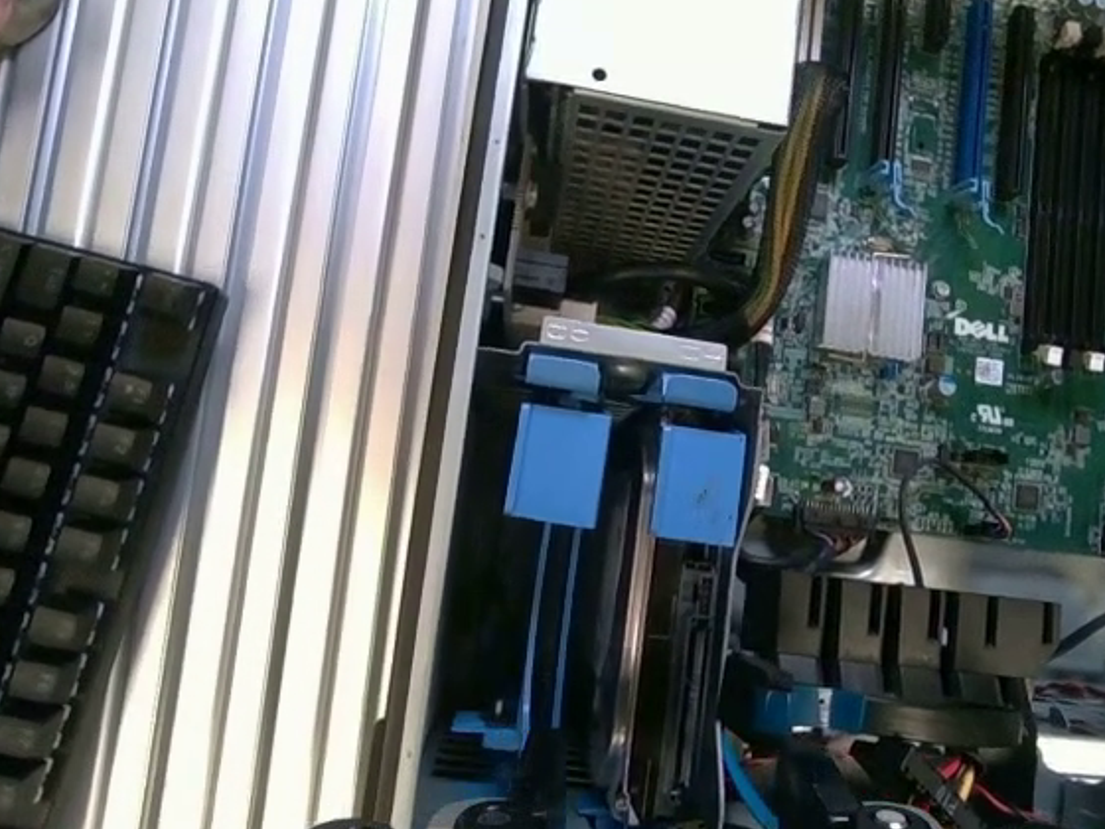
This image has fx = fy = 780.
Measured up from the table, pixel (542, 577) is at 136 millimeters.
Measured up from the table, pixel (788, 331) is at 27 millimeters.
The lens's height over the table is 337 millimeters.
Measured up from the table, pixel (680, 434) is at 163 millimeters.
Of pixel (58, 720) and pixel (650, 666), pixel (650, 666) is higher.
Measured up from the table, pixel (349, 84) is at 0 millimeters.
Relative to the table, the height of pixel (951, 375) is 28 millimeters.
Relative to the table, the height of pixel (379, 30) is 0 millimeters.
